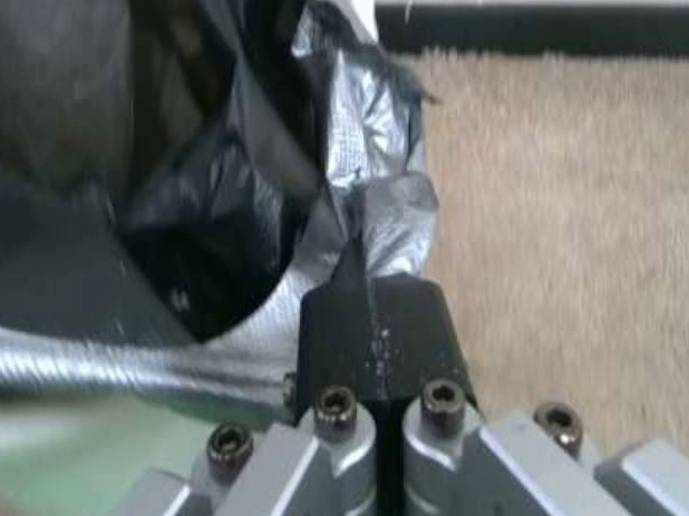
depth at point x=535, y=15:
62.5 cm.
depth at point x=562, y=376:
45.5 cm.
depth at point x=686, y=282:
49.5 cm.
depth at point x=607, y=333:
47.3 cm.
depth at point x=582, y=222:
52.6 cm.
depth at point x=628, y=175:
55.1 cm.
